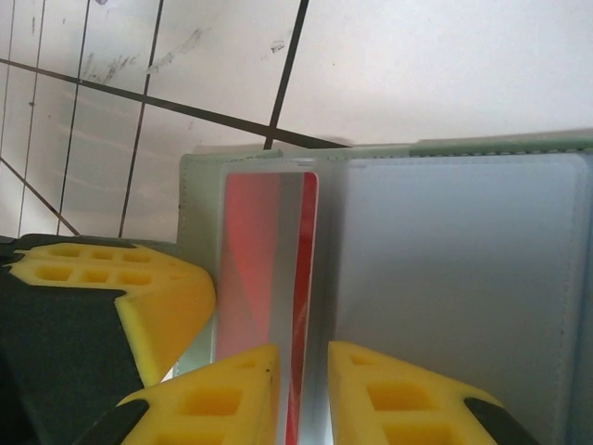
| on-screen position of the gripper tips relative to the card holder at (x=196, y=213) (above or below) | Below |
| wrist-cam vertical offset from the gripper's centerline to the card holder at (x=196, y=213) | Up 0.9 cm |
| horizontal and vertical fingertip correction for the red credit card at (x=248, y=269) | Left 1.8 cm, up 0.5 cm |
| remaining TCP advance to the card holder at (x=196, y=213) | 7.1 cm |
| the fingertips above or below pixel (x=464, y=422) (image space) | Above |
